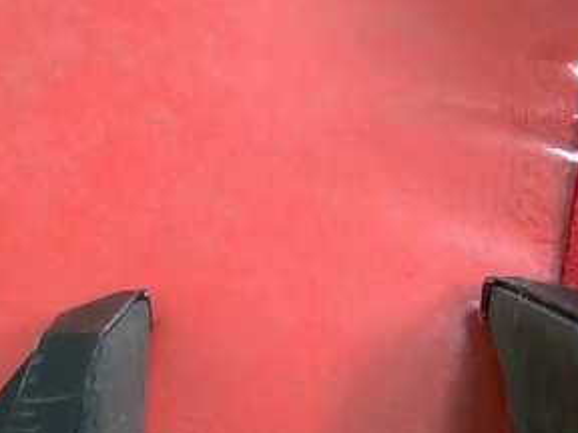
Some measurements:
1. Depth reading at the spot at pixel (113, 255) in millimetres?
Roughly 115 mm
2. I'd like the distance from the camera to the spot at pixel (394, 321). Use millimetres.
Roughly 112 mm
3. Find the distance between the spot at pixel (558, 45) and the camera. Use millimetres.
Roughly 142 mm
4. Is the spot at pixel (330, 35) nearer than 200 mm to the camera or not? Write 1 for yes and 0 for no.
1
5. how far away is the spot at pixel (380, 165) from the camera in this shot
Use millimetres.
Roughly 127 mm
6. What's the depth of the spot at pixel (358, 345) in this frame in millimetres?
Roughly 110 mm
